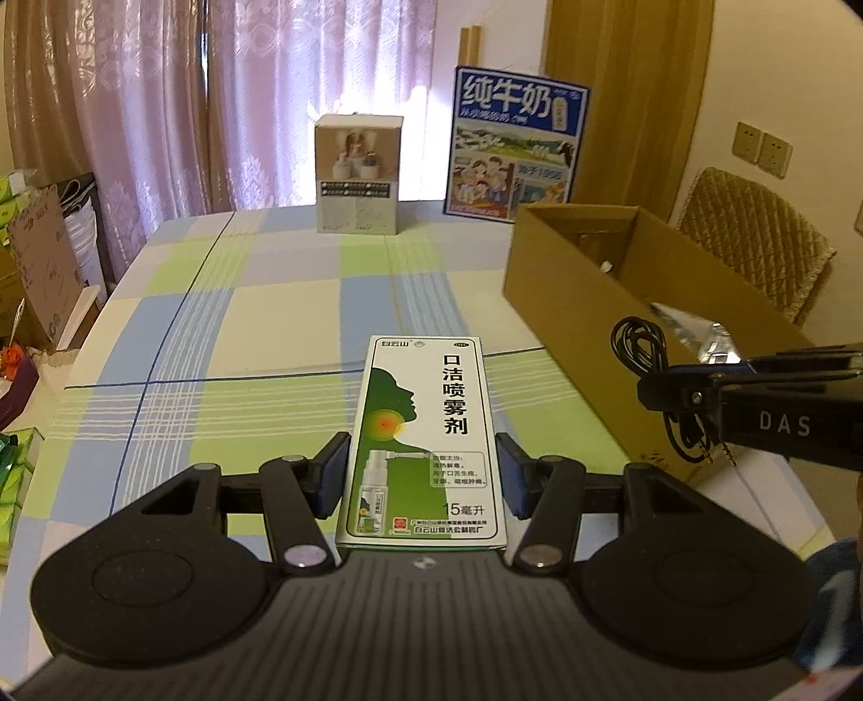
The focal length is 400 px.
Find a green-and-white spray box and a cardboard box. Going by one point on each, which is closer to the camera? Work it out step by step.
Green-and-white spray box: at (424, 478), depth ≈ 12.2 cm
Cardboard box: at (357, 149), depth ≈ 53.1 cm
Depths: 12.2 < 53.1
Closer to the camera: green-and-white spray box
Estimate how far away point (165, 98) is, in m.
0.994
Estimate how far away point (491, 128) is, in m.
0.591
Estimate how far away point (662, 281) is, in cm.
47.7
